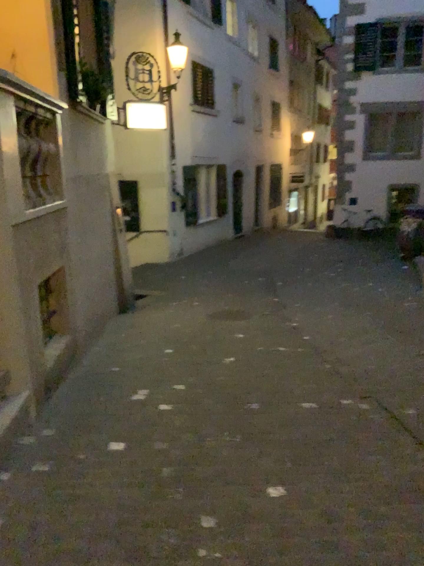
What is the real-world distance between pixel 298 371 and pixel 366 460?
1603 millimetres

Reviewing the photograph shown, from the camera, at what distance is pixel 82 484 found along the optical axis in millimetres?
2488

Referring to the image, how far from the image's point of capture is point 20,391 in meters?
3.04

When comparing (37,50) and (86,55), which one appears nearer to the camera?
(37,50)

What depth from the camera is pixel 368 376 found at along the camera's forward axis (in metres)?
4.27

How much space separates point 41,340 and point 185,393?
51.1 inches

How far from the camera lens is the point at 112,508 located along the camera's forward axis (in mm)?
2295

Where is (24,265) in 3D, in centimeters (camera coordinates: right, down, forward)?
(-121, -7, 306)

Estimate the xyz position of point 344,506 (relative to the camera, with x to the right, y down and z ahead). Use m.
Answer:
(0.66, 1.13, 2.33)

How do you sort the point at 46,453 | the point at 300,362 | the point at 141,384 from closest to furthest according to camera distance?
the point at 46,453, the point at 141,384, the point at 300,362

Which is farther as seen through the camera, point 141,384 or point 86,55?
point 86,55

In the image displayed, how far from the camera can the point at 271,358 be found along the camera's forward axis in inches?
186

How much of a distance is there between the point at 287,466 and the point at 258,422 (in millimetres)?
605

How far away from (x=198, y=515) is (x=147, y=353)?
8.77ft

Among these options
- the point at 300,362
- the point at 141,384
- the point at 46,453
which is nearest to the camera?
the point at 46,453

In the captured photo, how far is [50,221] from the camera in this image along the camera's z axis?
12.7ft

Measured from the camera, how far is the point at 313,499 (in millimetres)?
2375

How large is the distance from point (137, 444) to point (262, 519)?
1.00m

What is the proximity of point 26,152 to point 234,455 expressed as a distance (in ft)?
7.71

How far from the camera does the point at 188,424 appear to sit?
323cm

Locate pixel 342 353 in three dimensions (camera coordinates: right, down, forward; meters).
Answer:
(1.36, 0.79, 4.88)

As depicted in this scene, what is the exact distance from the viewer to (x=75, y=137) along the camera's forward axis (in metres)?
4.80
